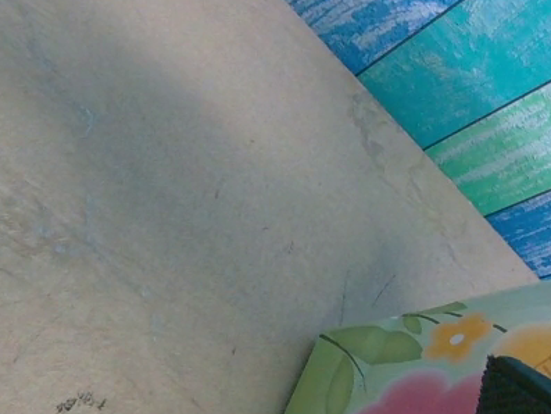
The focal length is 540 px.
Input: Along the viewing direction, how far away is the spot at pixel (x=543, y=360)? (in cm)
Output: 18.5 cm
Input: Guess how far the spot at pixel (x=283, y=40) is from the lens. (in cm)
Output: 41.0 cm
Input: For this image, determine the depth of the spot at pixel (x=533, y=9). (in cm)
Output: 40.5 cm
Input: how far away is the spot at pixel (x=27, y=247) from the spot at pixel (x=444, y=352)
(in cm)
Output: 18.2 cm
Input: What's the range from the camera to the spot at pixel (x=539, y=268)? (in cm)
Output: 56.1 cm
